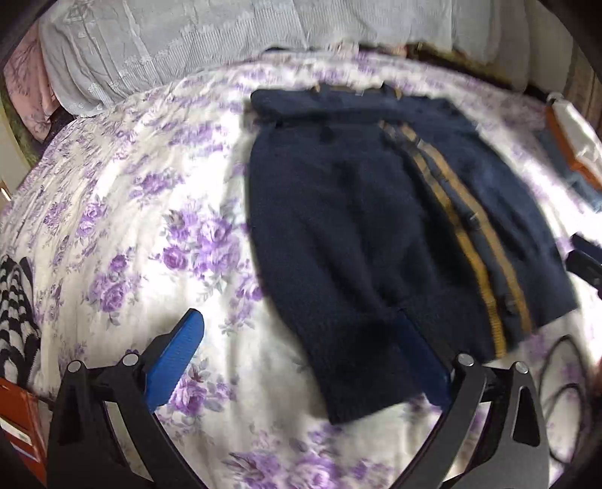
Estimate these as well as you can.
- I need to know: is the navy knit cardigan at pixel (376,233) over 10 cm from the camera? (Y/N)
= Y
- What depth would a depth sensor at the camera report for the floral bedsheet at pixel (151,210)? Use cm. A rough figure will do.
= 17
- is the surface at (195,67) more distant from the lens than the surface at (405,341)
(Y/N)
= Y
- Checking: how far is the surface at (232,283) from my camera right now? Use cm. A rough figure will do.
= 14
- how far away is the surface at (407,323) from the navy knit cardigan at pixel (376,233)
Use cm. A rough figure will do.
= 7
- What's the camera depth reading for the surface at (492,215)? Use cm. A rough figure will do.
= 15
- Estimate how far from the lens the surface at (230,387) is. Use cm. A rough figure will do.
= 11
